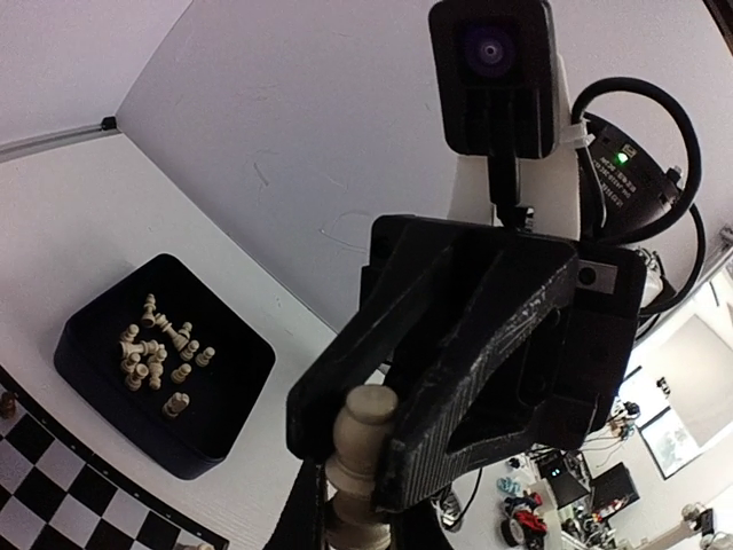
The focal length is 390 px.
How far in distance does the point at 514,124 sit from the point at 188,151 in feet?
2.106

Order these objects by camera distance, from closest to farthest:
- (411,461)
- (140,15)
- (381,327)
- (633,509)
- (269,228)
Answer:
(411,461) < (381,327) < (140,15) < (269,228) < (633,509)

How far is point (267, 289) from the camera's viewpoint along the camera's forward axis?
0.628 meters

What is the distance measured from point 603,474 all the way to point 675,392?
1.284 m

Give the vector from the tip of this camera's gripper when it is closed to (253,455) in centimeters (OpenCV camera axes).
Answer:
(-11.2, 15.3, 29.5)

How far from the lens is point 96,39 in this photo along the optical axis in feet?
1.314

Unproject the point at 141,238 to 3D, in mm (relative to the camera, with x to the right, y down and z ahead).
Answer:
(-293, -41, 478)

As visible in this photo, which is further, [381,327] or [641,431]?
[641,431]

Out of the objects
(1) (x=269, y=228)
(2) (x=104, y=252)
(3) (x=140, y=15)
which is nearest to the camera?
(2) (x=104, y=252)

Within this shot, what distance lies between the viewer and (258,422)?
0.427 meters

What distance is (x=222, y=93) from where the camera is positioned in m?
0.583

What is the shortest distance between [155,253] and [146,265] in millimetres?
110

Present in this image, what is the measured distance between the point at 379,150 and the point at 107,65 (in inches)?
18.39

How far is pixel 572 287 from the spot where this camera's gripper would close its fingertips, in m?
0.077

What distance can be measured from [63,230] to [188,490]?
32.6cm

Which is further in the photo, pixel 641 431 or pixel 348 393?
pixel 641 431

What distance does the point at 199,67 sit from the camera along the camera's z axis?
568mm

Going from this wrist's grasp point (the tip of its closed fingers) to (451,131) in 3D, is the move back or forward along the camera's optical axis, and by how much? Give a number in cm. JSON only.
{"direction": "forward", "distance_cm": 2.0}

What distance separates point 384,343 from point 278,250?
0.610 metres

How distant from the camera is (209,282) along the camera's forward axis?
53.1cm

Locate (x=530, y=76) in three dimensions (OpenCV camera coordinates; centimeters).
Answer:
(4.9, -5.4, 9.3)

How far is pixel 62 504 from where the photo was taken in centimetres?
19.5

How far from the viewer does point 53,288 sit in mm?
323

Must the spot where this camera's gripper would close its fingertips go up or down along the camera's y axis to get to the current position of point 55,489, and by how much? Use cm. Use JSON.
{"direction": "down", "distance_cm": 11.2}

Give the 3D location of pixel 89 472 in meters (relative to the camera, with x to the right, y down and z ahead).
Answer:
(-0.211, 0.162, 0.231)

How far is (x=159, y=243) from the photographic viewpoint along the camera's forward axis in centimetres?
50.0

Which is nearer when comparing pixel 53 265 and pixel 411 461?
pixel 411 461
